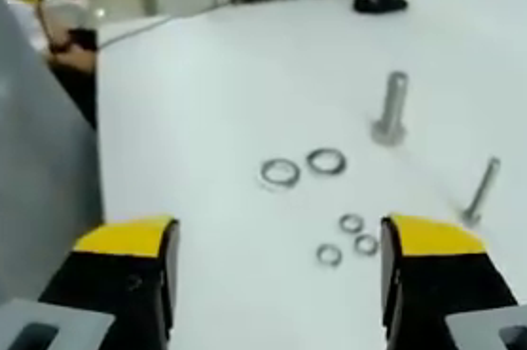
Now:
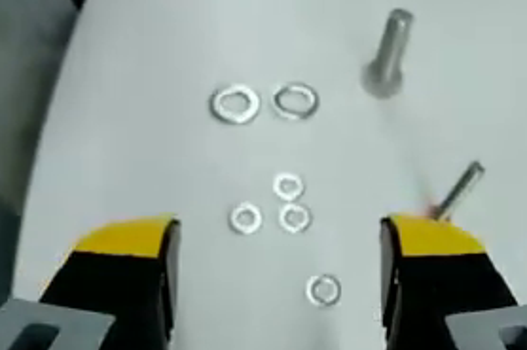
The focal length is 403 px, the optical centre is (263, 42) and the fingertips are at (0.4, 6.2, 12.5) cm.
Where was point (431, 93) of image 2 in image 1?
[430, 135]
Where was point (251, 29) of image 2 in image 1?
[265, 112]
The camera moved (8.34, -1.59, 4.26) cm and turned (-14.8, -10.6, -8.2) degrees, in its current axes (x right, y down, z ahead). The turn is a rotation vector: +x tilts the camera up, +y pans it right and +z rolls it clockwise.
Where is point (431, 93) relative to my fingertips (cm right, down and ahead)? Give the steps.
Match in image 1: (430, 135)
Lens distortion: noticeable, but triangulation still works here
Without the rotation = (430, 135) rotated by (14.8, 10.6, 8.2) degrees = (509, 63)
Disparity in x = 509 − 431 = 78 px
Pixels from centre = 509 − 263 = 246 px
Depth = (focal length × move right − pixels from centre × move ahead) ÷ disparity = (403 × 8.34 − 246 × 4.26) ÷ 78 = (3361.02 − 1047.96) ÷ 78 = 2313.06 ÷ 78 = 29.7 cm
Right of the camera ≈ 13.2 cm
Down from the camera ≈ 4.0 cm
Offset = (right, down, depth) − fingertips = (13.2, 4.0, 29.7) − (0.4, 6.2, 12.5) = (12.8, -2.2, 17.2) cm
Between the fingers? no
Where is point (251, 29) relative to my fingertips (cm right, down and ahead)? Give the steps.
Match in image 1: (265, 112)
Lens distortion: small
Without the rotation = (265, 112) rotated by (14.8, 10.6, 8.2) degrees = (338, 12)
Disparity in x = 338 − 251 = 87 px
Pixels from centre = 338 − 263 = 75 px
Depth = (focal length × move right − pixels from centre × move ahead) ÷ disparity = (403 × 8.34 − 75 × 4.26) ÷ 87 = (3361.02 − 319.5) ÷ 87 = 3041.52 ÷ 87 = 35.0 cm
Right of the camera = (x − centre x) × depth ÷ focal length = (251 − 263) × 35.0 ÷ 403 = -1.0 cm
Down from the camera = (y − centre y) × depth ÷ focal length = (29 − 42) × 35.0 ÷ 403 = -1.1 cm
Offset = (right, down, depth) − fingertips = (-1.0, -1.1, 35.0) − (0.4, 6.2, 12.5) = (-1.4, -7.3, 22.5) cm
Between the fingers? no
